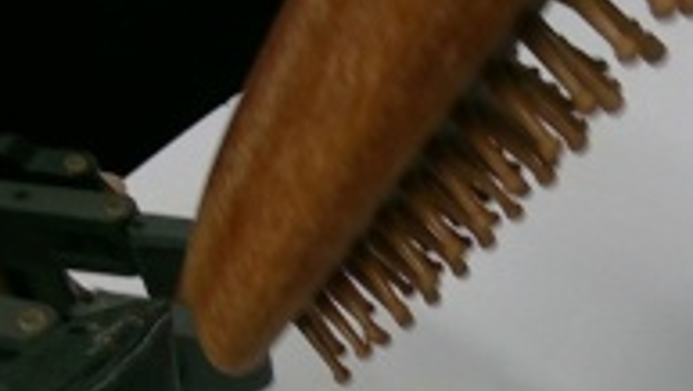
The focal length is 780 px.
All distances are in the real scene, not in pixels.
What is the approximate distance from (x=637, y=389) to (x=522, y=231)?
0.106m

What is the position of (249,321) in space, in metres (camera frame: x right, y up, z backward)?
(-0.015, -0.020, -0.128)

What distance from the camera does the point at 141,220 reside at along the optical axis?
195mm

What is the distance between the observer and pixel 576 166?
0.388 metres

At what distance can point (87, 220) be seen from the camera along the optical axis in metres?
0.196

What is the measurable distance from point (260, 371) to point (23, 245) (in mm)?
73

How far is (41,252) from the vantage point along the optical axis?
207 millimetres

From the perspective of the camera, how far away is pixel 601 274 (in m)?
0.336

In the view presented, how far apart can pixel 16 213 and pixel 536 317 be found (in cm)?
21.4

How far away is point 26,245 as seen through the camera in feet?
0.678

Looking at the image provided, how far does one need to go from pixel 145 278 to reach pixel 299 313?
7.7 centimetres

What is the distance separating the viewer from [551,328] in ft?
1.071

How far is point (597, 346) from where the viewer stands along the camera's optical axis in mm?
311

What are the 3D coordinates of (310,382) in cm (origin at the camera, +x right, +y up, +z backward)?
(-1.6, -8.7, -36.2)

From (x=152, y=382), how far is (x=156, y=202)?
442 mm

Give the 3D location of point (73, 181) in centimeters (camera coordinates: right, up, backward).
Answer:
(-6.8, 0.3, -21.1)

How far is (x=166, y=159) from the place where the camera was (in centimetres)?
54.3
